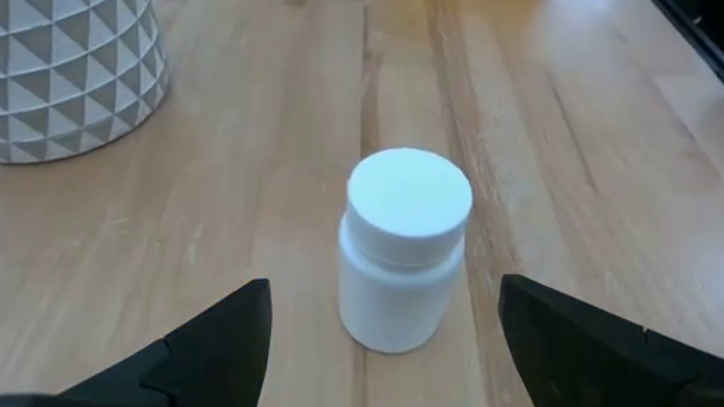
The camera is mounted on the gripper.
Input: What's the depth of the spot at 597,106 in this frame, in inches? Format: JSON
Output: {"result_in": 12.2}
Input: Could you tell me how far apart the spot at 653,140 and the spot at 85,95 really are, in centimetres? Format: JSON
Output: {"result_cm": 32.5}
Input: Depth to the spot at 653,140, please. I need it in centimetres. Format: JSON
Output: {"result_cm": 28.8}
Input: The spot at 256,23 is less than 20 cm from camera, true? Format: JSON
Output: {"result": false}
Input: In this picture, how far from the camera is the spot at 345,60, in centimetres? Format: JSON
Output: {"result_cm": 33.0}
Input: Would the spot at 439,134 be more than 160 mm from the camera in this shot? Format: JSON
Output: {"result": true}
